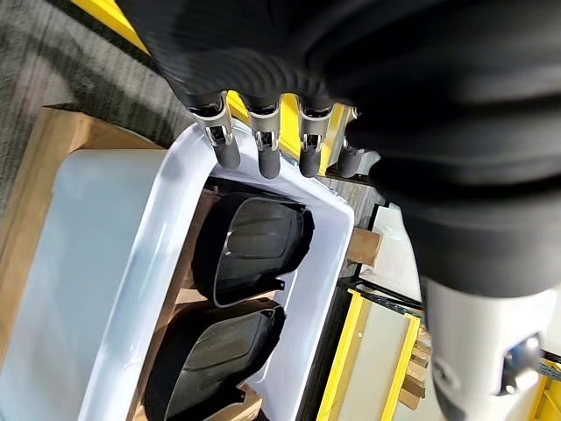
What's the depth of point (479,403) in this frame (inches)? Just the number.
2.6
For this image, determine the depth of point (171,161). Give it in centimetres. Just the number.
17.6
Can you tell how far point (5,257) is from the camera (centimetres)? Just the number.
39.0
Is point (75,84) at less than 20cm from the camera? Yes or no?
no
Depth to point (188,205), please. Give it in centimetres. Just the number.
18.3
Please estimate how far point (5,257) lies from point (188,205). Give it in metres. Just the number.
0.399
